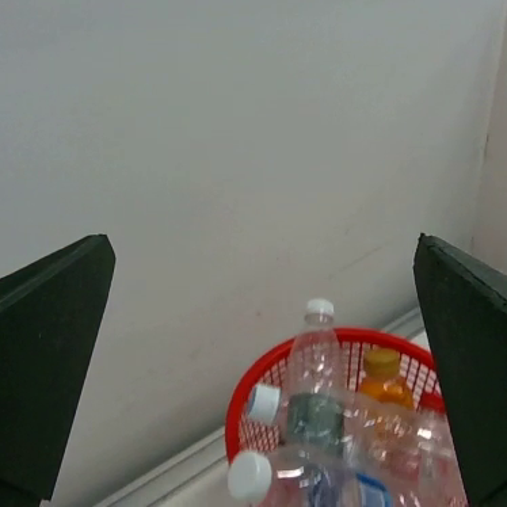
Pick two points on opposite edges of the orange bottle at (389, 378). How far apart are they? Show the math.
Physical size ≈ 5.4 cm
Opposite edges: (385, 401), (394, 351)
Size in pixels = √((394 - 385)² + (401 - 351)²) = 51 px
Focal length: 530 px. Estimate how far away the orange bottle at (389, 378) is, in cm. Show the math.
Distance = focal length × physical size / size in pixels = 530 × 5.4 / 51 = 56.1 cm
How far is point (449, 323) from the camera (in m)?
0.120
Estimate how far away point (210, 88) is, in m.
0.580
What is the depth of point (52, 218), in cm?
52.3
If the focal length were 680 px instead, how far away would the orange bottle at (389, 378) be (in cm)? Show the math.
Distance = focal length × physical size / size in pixels = 680 × 5.4 / 51 = 72.0 cm
